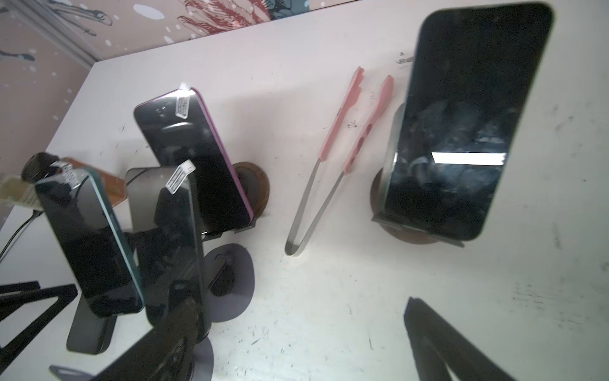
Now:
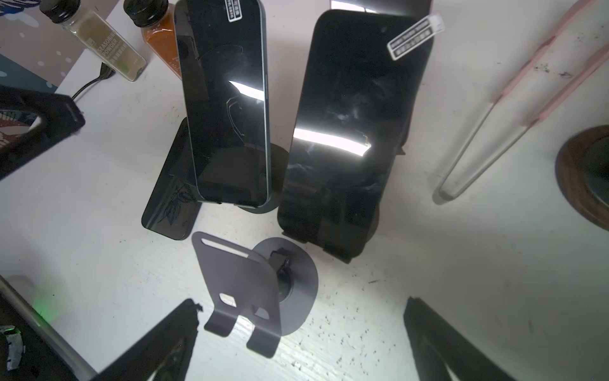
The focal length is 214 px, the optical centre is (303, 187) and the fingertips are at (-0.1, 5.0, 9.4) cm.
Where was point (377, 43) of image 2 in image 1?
[161, 185]
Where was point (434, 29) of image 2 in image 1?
[186, 171]
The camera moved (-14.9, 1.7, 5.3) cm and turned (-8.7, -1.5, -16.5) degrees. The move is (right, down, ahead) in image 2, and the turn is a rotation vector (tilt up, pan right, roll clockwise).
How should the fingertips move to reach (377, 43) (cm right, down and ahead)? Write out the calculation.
Match in image 1: (161, 185)
Lens distortion: small
Corrected for the turn = (161, 185) rotated by (8.7, 1.5, 16.5) degrees = (176, 113)
Shift in x = 176 - 377 = -201 px
Pixels from centre = 176 - 303 = -127 px
Depth = (focal length * move right - pixels from centre * move ahead) / shift = (214 * (-14.9) - (-127) * 5.3) / (-201) = (-3188.6 - (-673.1)) / (-201) = -2515.5 / (-201) = 12.5 cm
Right of the camera: about 4.3 cm
Down from the camera: about -7.8 cm
Offset = (right, down, depth) - fingertips = (4.3, -7.8, 12.5) - (-0.1, 5.0, 9.4) = (4.4, -12.8, 3.1) cm
If I closed now, would that point be between the fingertips? no
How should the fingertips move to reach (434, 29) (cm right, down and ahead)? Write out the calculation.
Match in image 1: (186, 171)
Lens distortion: small
Corrected for the turn = (186, 171) rotated by (8.7, 1.5, 16.5) degrees = (203, 106)
Shift in x = 203 - 434 = -231 px
Pixels from centre = 203 - 303 = -100 px
Depth = (focal length * move right - pixels from centre * move ahead) / shift = (214 * (-14.9) - (-100) * 5.3) / (-231) = (-3188.6 - (-530)) / (-231) = -2658.6 / (-231) = 11.5 cm
Right of the camera: about 7.0 cm
Down from the camera: about -8.0 cm
Offset = (right, down, depth) - fingertips = (7.0, -8.0, 11.5) - (-0.1, 5.0, 9.4) = (7.1, -13.0, 2.1) cm
If I closed now, would that point be between the fingertips? no
